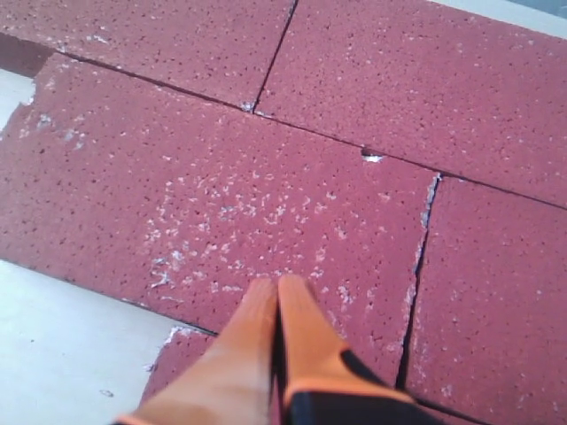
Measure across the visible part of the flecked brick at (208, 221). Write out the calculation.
Actual span ≈ 11.7 cm
Edge pixels: (179, 318), (242, 113)
Span in pixels = √((242 − 179)² + (318 − 113)²) = 214 px
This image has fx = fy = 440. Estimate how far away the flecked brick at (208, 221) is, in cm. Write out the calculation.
Distance from the camera = focal length × actual span ÷ span in pixels = 440 × 11.7 ÷ 214 = 24.1 cm
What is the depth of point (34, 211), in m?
0.228
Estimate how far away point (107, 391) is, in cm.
24.3
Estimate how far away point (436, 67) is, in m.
0.266
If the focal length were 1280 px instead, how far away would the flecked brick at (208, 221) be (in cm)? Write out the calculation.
Distance from the camera = focal length × actual span ÷ span in pixels = 1280 × 11.7 ÷ 214 = 70.0 cm
